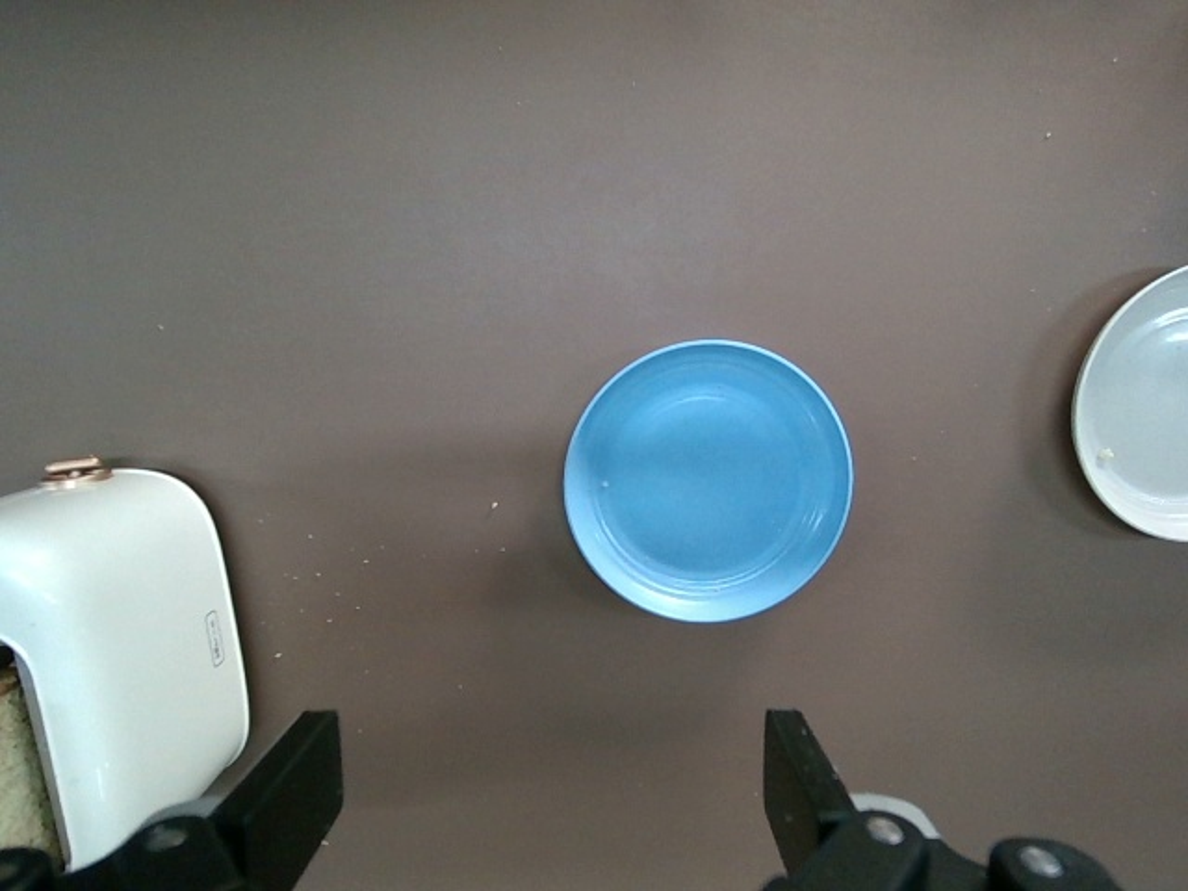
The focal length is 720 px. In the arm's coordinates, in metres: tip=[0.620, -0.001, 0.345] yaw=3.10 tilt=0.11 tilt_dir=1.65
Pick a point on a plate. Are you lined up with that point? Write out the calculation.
Plate: pixel (708, 463)
Going straight down, the gripper lands at: (578, 450)
Error right in the picture ≈ 0.092 m
Error up in the picture ≈ -0.013 m
Picture right, in the arm's axes = (cos(yaw), sin(yaw)) = (cos(3.10), sin(3.10)) = (-0.999, 0.042)
Picture up, in the arm's axes = (-sin(yaw), cos(yaw)) = (-0.042, -0.999)
Move = error right * picture right + error up * picture up = 0.092 * (-0.999, 0.042) + (-0.013) * (-0.042, -0.999) = (-0.091, 0.017) m
New position = tip + move = (0.620, -0.001) + (-0.091, 0.017) = (0.529, 0.016) m
Length of the move = sqrt((-0.091)^2 + 0.017^2) = 0.093 m
Lined up (within 0.02 m)? 0.093 >= 0.02, so no
